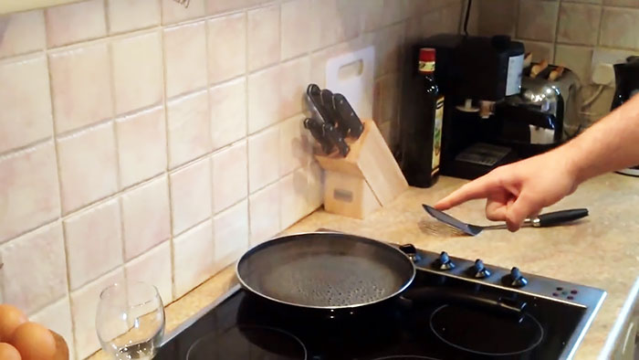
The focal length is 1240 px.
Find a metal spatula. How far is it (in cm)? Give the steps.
Pixel: (529, 221)
Opposite edges: (431, 216), (586, 216)
Apparent size = 586 − 431 = 155 px
Actual size ≈ 28.4 cm
Distance = focal length × actual size / apparent size = 1240 × 28.4 / 155 = 227.2 cm
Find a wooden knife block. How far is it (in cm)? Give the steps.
Pixel: (361, 175)
Opposite edges: (336, 213), (384, 141)
Apparent size = √((384 − 336)² + (213 − 141)²) = 87 px
Actual size ≈ 16.0 cm
Distance = focal length × actual size / apparent size = 1240 × 16.0 / 87 = 228.0 cm
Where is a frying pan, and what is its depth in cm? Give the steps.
Pixel: (326, 270)
Opposite edges: (236, 269), (413, 272)
Apparent size = √((413 − 236)² + (272 − 269)²) = 177 px
Actual size ≈ 29.1 cm
Distance = focal length × actual size / apparent size = 1240 × 29.1 / 177 = 203.9 cm
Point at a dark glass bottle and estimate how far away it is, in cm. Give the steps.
Pixel: (424, 128)
Opposite edges: (420, 186), (429, 47)
Apparent size = √((429 − 420)² + (186 − 47)²) = 139 px
Actual size ≈ 27.2 cm
Distance = focal length × actual size / apparent size = 1240 × 27.2 / 139 = 242.6 cm
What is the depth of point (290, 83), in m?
2.145
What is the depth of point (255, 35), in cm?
202.2
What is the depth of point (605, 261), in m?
2.119
